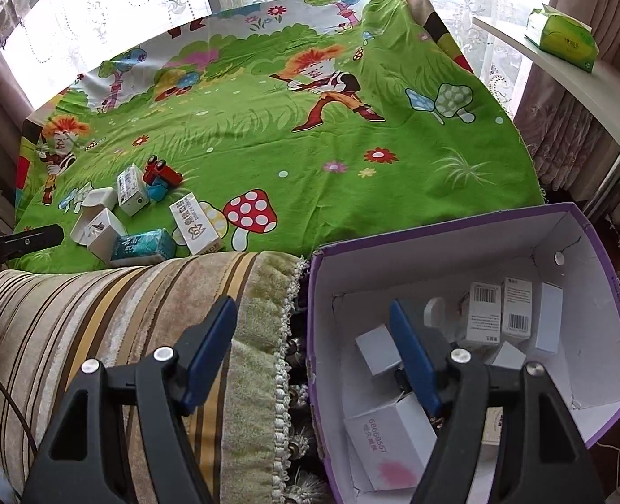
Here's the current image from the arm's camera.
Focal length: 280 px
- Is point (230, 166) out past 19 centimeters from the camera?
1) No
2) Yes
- 2)
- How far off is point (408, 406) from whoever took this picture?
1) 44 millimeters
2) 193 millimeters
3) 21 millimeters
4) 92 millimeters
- 2)
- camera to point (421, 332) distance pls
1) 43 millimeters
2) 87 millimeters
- 2)
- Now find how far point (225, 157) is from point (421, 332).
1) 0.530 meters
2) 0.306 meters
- 2)
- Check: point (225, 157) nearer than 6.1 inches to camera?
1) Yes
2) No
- 2)
